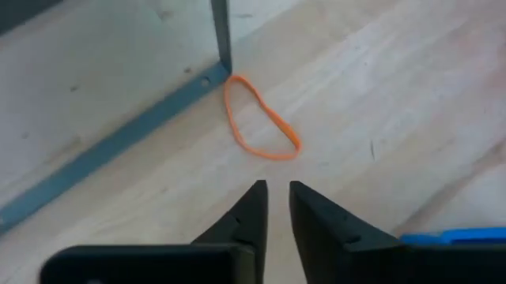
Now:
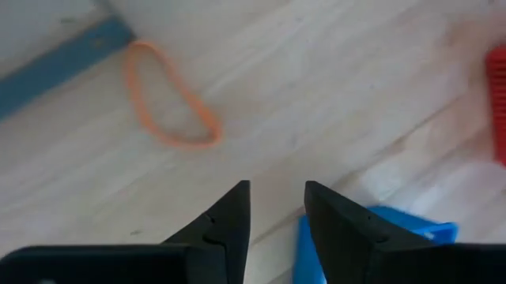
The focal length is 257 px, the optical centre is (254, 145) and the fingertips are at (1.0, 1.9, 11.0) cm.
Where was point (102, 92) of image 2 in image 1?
[206, 117]
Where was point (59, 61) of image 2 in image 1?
[179, 97]
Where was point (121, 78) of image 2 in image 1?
[220, 105]
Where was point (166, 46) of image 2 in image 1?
[254, 78]
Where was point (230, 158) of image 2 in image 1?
[313, 172]
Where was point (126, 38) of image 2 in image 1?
[226, 75]
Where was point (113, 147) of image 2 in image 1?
[212, 163]
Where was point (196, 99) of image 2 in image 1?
[279, 118]
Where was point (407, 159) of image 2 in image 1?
out of view
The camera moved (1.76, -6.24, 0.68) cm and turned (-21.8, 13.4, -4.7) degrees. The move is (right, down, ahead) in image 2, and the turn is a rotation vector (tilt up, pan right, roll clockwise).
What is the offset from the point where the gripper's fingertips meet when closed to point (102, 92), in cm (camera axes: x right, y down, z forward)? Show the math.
Match in image 1: (206, 117)
Lens distortion: small
With the camera's turn undone = (206, 117) rotated by (21.8, -13.4, 4.7) degrees = (135, -7)
Disparity in y = -7 - 92 = -99 px
Pixels from centre = -7 - 145 = -152 px
Depth = (focal length * move down - pixels from centre * move ahead) / disparity = (257 * (-6.24) - (-152) * 0.68) / (-99) = (-1603.68 - (-103.36)) / (-99) = -1500.32 / (-99) = 15.2 cm
Right of the camera = (x - centre x) * depth / focal length = (102 - 254) * 15.2 / 257 = -9.0 cm
Down from the camera = (y - centre y) * depth / focal length = (92 - 145) * 15.2 / 257 = -3.1 cm
Offset = (right, down, depth) - fingertips = (-9.0, -3.1, 15.2) - (1.0, 1.9, 11.0) = (-10.0, -5.0, 4.2) cm
Is that point where the fingertips would close? no
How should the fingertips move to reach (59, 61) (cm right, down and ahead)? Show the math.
Match in image 1: (179, 97)
Lens distortion: small
With the camera's turn undone = (179, 97) rotated by (21.8, -13.4, 4.7) degrees = (96, -43)
Disparity in y = -43 - 61 = -104 px
Pixels from centre = -43 - 145 = -188 px
Depth = (focal length * move down - pixels from centre * move ahead) / disparity = (257 * (-6.24) - (-188) * 0.68) / (-104) = (-1603.68 - (-127.84)) / (-104) = -1475.84 / (-104) = 14.2 cm
Right of the camera ≈ -11.0 cm
Down from the camera ≈ -4.7 cm
Offset = (right, down, depth) - fingertips = (-11.0, -4.7, 14.2) - (1.0, 1.9, 11.0) = (-12.0, -6.6, 3.2) cm
Is that point where the fingertips would close? no
